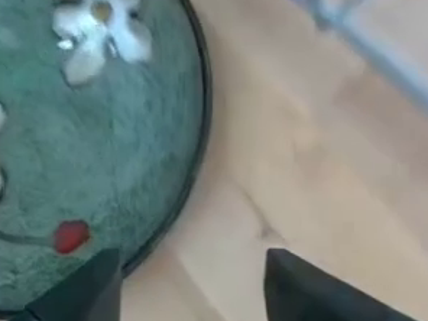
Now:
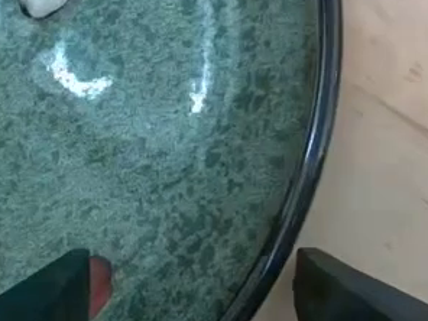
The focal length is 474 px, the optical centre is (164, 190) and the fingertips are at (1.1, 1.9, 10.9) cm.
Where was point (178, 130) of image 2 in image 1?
[131, 168]
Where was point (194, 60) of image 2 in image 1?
[145, 134]
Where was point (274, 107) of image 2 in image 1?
[173, 172]
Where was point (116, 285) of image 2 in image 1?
[90, 237]
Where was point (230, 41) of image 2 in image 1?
[163, 131]
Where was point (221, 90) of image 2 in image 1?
[154, 153]
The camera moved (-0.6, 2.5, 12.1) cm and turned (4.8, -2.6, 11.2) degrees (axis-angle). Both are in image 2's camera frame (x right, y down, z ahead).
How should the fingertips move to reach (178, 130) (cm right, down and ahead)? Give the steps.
In image 1: (131, 168)
Lens distortion: small
Without the rotation = (131, 168) rotated by (-4.8, 2.6, -11.2) degrees = (153, 212)
Shift in y = 212 − 130 = 82 px
Pixels from centre = 212 − 190 = 22 px
Depth = (focal length × move down − pixels from centre × move ahead) / shift = (474 × 2.5 − 22 × 12.1) / 82 = (1185 − 266.2) / 82 = 918.8 / 82 = 11.2 cm
Right of the camera = (x − centre x) × depth / focal length = (178 − 164) × 11.2 / 474 = 0.3 cm
Down from the camera = (y − centre y) × depth / focal length = (130 − 190) × 11.2 / 474 = -1.4 cm
Offset = (right, down, depth) − fingertips = (0.3, -1.4, 11.2) − (1.1, 1.9, 10.9) = (-0.8, -3.3, 0.3) cm
Between the fingers? no
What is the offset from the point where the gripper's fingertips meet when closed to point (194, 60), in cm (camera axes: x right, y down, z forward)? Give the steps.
In image 1: (145, 134)
Lens distortion: small
Without the rotation = (145, 134) rotated by (-4.8, 2.6, -11.2) degrees = (160, 176)
Shift in y = 176 − 60 = 116 px
Pixels from centre = 176 − 190 = -14 px
Depth = (focal length × move down − pixels from centre × move ahead) / shift = (474 × 2.5 − (-14) × 12.1) / 116 = (1185 − (-169.4)) / 116 = 1354.4 / 116 = 11.7 cm
Right of the camera = (x − centre x) × depth / focal length = (194 − 164) × 11.7 / 474 = 0.7 cm
Down from the camera = (y − centre y) × depth / focal length = (60 − 190) × 11.7 / 474 = -3.2 cm
Offset = (right, down, depth) − fingertips = (0.7, -3.2, 11.7) − (1.1, 1.9, 10.9) = (-0.4, -5.1, 0.8) cm
Between the fingers? no
